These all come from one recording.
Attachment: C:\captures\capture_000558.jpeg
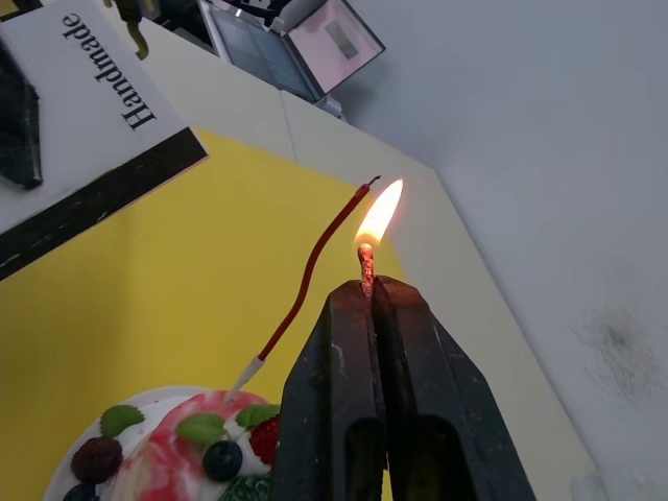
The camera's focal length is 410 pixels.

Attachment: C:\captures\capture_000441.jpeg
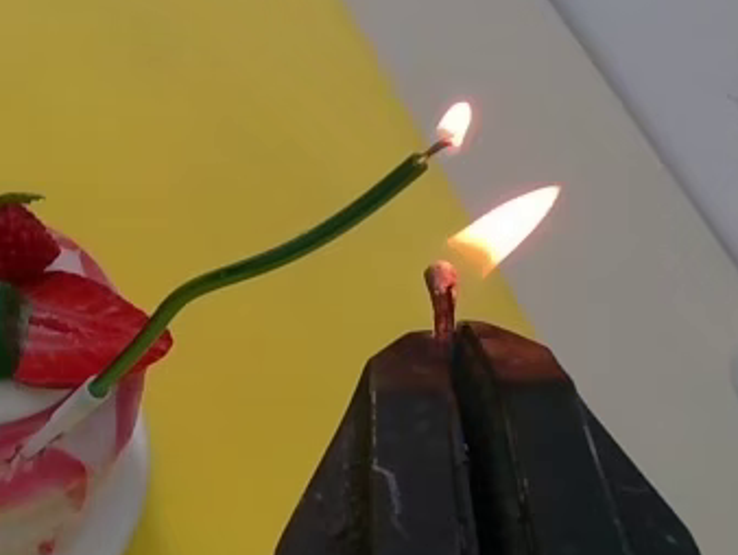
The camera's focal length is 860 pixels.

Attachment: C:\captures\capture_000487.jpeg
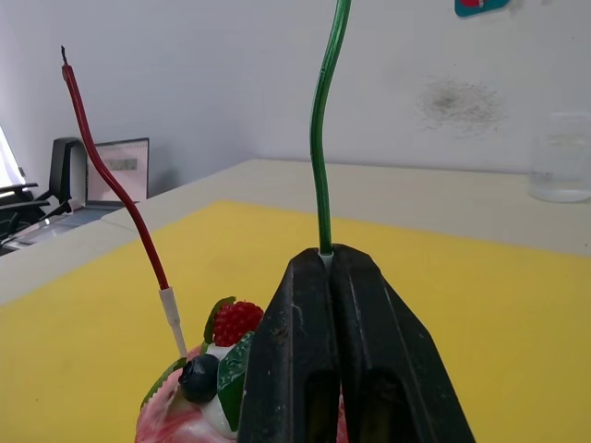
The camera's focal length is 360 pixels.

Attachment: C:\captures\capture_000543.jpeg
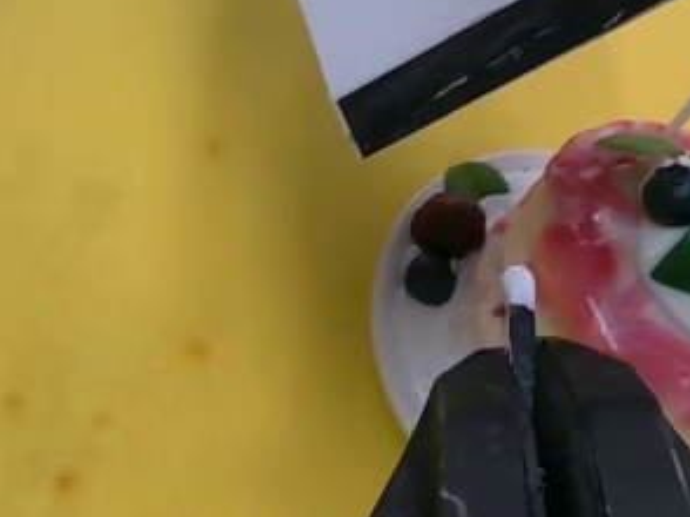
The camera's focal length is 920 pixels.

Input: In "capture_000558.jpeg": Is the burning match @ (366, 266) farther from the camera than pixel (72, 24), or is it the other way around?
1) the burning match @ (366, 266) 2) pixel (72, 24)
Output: 2
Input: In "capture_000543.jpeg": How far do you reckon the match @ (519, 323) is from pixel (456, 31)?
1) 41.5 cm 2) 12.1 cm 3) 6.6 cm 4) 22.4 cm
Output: 3
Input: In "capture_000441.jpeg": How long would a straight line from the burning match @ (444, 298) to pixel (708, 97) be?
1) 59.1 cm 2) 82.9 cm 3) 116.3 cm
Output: 1
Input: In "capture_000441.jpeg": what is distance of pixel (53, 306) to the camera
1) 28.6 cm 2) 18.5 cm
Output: 2
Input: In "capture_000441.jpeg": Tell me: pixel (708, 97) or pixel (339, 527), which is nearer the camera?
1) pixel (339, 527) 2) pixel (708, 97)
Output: 1
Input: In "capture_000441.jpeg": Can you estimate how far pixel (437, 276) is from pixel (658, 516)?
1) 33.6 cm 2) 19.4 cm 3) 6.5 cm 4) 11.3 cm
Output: 3
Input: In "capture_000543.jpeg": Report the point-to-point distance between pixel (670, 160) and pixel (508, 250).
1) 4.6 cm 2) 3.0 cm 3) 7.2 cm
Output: 1
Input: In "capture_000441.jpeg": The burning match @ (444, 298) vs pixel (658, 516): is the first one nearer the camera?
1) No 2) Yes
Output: 1
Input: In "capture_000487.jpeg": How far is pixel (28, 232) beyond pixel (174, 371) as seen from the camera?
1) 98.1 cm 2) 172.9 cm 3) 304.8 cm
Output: 1
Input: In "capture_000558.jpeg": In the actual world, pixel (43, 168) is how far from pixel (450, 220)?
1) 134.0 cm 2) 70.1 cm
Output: 2
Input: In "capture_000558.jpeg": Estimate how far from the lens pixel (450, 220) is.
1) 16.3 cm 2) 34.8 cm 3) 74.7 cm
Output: 3
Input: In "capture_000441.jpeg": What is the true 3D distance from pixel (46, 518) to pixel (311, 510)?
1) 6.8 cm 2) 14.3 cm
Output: 2
